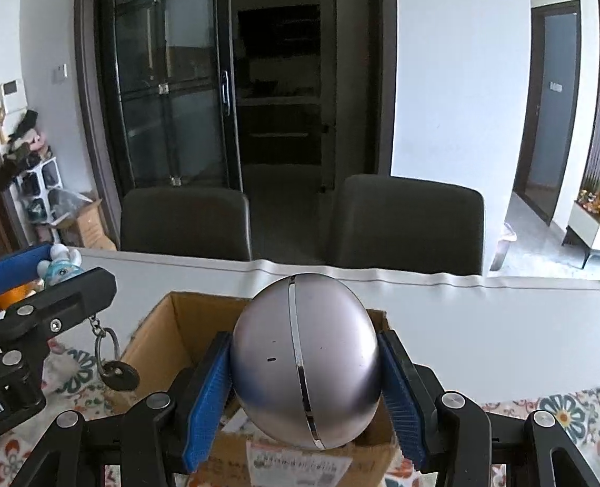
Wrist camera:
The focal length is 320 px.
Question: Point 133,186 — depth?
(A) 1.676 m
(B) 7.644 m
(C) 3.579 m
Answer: A

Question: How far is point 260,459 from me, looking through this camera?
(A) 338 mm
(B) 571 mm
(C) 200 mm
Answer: C

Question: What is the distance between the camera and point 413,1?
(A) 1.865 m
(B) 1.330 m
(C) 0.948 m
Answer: C

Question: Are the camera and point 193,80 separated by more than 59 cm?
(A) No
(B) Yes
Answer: B

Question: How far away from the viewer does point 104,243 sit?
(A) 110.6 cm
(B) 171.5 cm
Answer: B

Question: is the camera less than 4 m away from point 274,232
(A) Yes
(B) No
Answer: A

